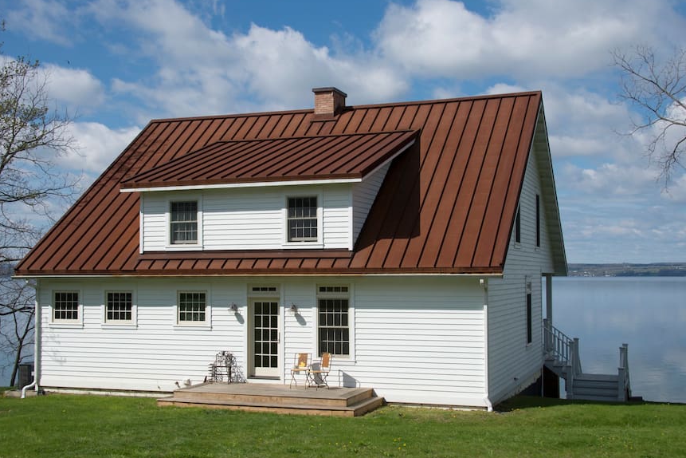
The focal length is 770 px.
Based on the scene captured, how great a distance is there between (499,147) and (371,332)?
5.95 metres

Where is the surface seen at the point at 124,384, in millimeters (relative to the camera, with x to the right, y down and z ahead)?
(-5437, 3859, 19024)

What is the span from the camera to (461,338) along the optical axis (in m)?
16.3

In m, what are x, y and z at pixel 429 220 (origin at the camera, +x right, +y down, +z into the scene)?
(1.97, -0.19, 17.67)

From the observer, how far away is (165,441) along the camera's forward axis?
42.6ft

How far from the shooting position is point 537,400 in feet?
60.0

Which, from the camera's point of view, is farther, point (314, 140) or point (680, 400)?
point (680, 400)

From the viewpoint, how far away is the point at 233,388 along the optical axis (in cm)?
1713

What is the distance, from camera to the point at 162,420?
48.9 feet

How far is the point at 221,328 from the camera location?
60.1 feet

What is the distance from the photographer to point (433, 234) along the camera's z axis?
17.2 m

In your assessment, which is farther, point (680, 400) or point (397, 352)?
point (680, 400)

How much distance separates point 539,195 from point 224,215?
9.89 metres

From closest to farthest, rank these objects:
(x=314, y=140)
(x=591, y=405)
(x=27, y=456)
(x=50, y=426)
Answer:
(x=27, y=456)
(x=50, y=426)
(x=591, y=405)
(x=314, y=140)

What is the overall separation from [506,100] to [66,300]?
12.9m

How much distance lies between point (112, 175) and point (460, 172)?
35.2 feet

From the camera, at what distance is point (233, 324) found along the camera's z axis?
18.3 meters

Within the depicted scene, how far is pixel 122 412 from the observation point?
53.2ft

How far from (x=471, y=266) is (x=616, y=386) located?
9842mm

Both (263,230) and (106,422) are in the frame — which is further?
(263,230)

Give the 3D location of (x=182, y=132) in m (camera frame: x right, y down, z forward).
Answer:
(-5.13, -3.10, 24.58)

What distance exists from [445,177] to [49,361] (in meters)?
11.2

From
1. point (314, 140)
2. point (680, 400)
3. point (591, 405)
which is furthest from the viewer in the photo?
point (680, 400)
